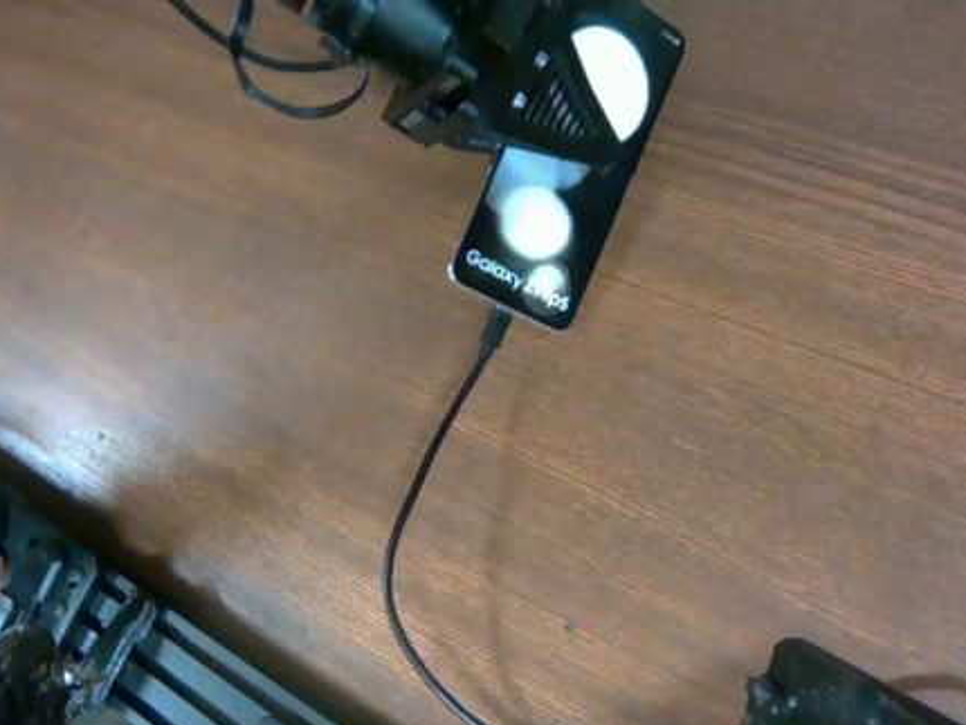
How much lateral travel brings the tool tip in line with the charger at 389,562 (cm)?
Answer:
I'd say 1.6 cm left.
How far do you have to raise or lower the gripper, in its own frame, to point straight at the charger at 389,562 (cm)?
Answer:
Shift 15.8 cm down.
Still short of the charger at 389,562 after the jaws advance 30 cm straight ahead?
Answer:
no
